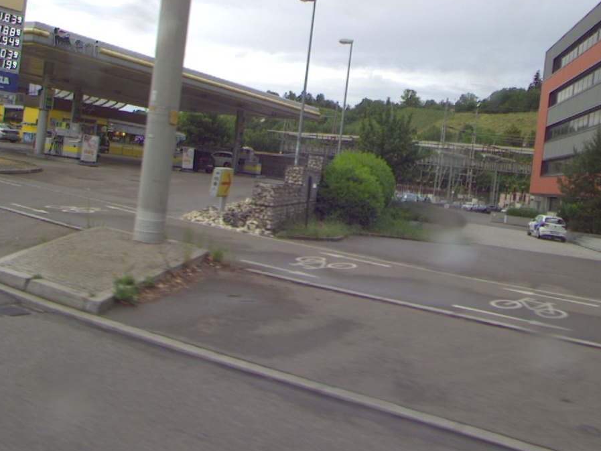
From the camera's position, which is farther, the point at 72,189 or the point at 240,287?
the point at 72,189

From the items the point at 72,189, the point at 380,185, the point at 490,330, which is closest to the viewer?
the point at 490,330

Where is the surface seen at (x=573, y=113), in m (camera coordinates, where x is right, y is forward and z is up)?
(28.01, 66.10, 11.00)

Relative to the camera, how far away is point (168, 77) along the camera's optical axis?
33.2 feet

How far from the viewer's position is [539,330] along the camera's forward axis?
7.78 meters

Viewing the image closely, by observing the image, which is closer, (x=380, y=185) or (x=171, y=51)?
(x=171, y=51)

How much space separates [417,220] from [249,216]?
46.1 feet

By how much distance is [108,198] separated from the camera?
62.4ft

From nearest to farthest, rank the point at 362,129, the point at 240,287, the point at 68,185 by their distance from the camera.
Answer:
the point at 240,287 → the point at 68,185 → the point at 362,129

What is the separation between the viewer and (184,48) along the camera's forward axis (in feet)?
33.7

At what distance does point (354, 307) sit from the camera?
8158 mm

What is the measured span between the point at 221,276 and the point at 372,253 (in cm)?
541

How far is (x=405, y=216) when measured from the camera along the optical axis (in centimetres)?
2778

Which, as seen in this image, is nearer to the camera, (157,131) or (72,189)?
(157,131)

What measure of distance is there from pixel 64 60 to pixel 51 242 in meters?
27.9

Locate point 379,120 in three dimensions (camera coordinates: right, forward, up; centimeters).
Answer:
(667, 5482, 851)

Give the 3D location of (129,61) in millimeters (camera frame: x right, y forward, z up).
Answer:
(-8888, 34469, 8261)

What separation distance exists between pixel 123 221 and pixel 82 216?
82cm

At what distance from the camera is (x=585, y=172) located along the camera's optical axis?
43.1m

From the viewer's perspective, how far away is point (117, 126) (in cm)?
6358

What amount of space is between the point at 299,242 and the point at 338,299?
6.45 metres

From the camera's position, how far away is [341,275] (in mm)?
10282

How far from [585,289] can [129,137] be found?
57.8 m
